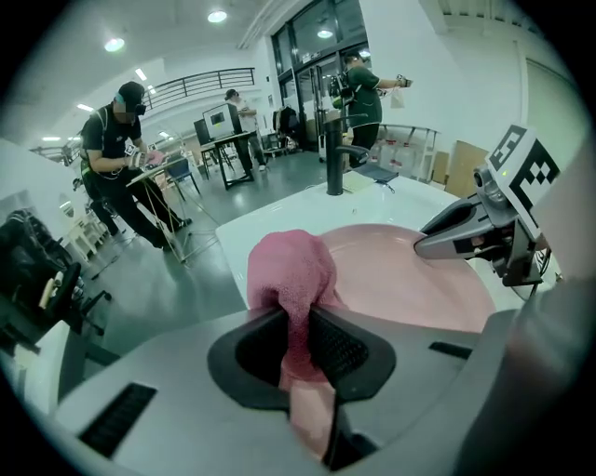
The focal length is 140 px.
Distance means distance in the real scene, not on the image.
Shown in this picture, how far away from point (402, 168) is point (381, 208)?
2.101 metres

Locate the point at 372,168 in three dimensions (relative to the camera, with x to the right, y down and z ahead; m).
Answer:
(0.284, -0.252, 0.464)

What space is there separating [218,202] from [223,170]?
582 mm

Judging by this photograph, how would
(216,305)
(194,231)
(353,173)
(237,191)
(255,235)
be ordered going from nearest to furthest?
(255,235) < (353,173) < (216,305) < (194,231) < (237,191)

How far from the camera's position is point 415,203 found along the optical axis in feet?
1.052

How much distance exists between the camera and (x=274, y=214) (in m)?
0.308

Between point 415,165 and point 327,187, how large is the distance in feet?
7.458

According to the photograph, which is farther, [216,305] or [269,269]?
[216,305]

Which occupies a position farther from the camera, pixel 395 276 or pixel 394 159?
pixel 394 159

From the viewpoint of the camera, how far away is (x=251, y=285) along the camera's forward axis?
101 mm

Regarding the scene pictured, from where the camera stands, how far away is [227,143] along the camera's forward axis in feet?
5.913

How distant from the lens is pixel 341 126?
257 mm

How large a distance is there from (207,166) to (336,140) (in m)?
3.706

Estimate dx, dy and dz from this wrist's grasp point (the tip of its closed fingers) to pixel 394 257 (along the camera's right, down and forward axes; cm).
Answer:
(12.3, -2.5, 5.6)

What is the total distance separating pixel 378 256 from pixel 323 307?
0.120 meters

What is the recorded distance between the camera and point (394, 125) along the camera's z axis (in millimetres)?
1563

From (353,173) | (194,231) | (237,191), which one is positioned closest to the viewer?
(353,173)

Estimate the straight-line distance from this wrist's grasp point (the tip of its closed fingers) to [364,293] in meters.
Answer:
0.085

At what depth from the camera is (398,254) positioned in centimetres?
16.6

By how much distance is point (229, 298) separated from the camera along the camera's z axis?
70.7 centimetres

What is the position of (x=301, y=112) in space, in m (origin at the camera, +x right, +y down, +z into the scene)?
(0.147, -3.505, 3.277)

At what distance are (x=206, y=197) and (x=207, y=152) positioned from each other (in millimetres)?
1578

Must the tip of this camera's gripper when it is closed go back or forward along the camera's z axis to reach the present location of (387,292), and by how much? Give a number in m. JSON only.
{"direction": "forward", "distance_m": 0.036}

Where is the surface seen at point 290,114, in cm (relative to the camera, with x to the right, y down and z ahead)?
(-16.9, -343.2, 328.1)

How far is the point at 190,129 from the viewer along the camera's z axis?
9.812 feet

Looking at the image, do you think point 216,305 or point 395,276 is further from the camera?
point 216,305

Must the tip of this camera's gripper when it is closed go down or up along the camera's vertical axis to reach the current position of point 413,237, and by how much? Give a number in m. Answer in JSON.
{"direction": "up", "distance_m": 0.051}
